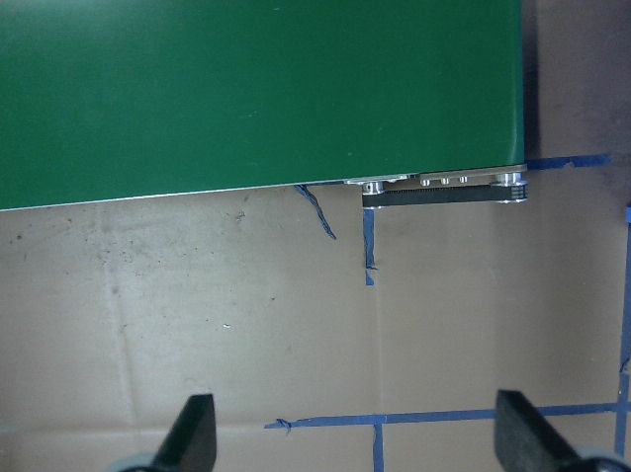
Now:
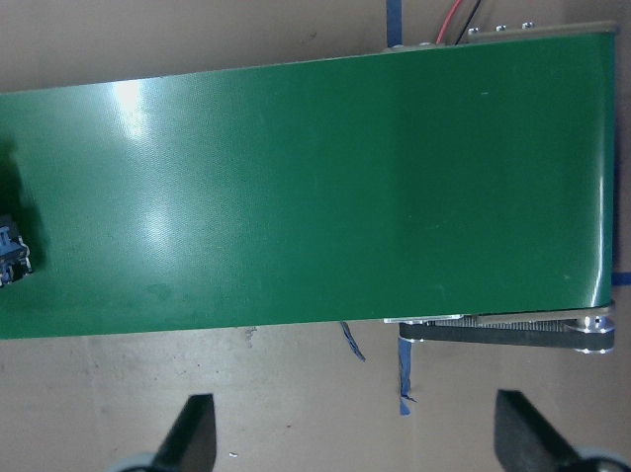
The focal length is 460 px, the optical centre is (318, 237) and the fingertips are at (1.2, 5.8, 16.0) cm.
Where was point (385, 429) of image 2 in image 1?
[353, 298]
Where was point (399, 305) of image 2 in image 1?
[359, 167]
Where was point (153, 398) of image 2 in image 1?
[158, 278]
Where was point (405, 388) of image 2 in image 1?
[369, 261]
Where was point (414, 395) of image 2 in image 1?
[377, 266]
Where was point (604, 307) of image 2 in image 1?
[520, 165]
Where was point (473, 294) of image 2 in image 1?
[417, 154]
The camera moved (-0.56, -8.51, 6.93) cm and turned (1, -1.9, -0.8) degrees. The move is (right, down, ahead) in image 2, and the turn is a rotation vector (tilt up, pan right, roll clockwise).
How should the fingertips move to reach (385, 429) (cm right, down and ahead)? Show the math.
In image 1: (353, 298)
Lens distortion: small
Without the rotation = (353, 298) rotated by (-1, 1.9, 0.8) degrees = (368, 307)
Parallax in y = 307 - 429 = -122 px
Pixels from centre = 307 - 237 = 70 px
Depth = (focal length · move down - pixels from centre · move ahead) / parallax = (460 · (-8.51) - 70 · 6.93) / (-122) = (-3914.6 - 485.1) / (-122) = -4399.7 / (-122) = 36.1 cm
Right of the camera = (x - centre x) · depth / focal length = (385 - 318) · 36.1 / 460 = 5.3 cm
Down from the camera = (y - centre y) · depth / focal length = (429 - 237) · 36.1 / 460 = 15.1 cm
Offset = (right, down, depth) - fingertips = (5.3, 15.1, 36.1) - (1.2, 5.8, 16.0) = (4.1, 9.3, 20.1) cm
If I closed now, would that point be between the fingertips? no
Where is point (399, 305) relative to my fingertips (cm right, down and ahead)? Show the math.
In image 1: (359, 167)
Lens distortion: small
Without the rotation = (359, 167) rotated by (-1, 1.9, 0.8) degrees = (375, 176)
Parallax in y = 176 - 305 = -129 px
Pixels from centre = 176 - 237 = -61 px
Depth = (focal length · move down - pixels from centre · move ahead) / parallax = (460 · (-8.51) - (-61) · 6.93) / (-129) = (-3914.6 - (-422.73)) / (-129) = -3491.87 / (-129) = 27.1 cm
Right of the camera = (x - centre x) · depth / focal length = (399 - 318) · 27.1 / 460 = 4.8 cm
Down from the camera = (y - centre y) · depth / focal length = (305 - 237) · 27.1 / 460 = 4.0 cm
Offset = (right, down, depth) - fingertips = (4.8, 4.0, 27.1) - (1.2, 5.8, 16.0) = (3.6, -1.8, 11.1) cm
If I closed now, would that point be between the fingertips? no
